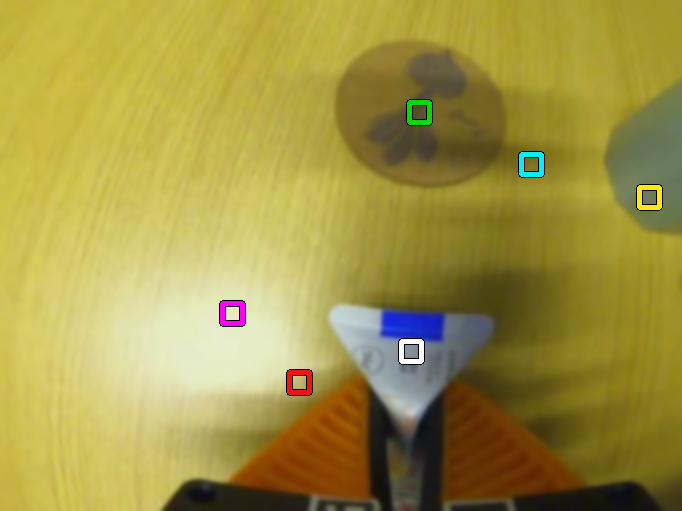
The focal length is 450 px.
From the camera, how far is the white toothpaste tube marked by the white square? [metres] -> That's 0.131 m.
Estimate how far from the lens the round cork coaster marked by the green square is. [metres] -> The round cork coaster marked by the green square sits about 0.188 m away.
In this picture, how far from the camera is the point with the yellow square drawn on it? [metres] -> 0.164 m.
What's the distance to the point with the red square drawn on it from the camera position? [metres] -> That's 0.166 m.
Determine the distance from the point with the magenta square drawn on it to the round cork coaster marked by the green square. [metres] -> I'd say 0.128 m.
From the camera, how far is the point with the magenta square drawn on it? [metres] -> Looks like 0.170 m.
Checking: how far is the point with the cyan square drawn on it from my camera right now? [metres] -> Somewhere near 0.189 m.
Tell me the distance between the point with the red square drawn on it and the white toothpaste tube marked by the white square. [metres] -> The distance is about 0.056 m.
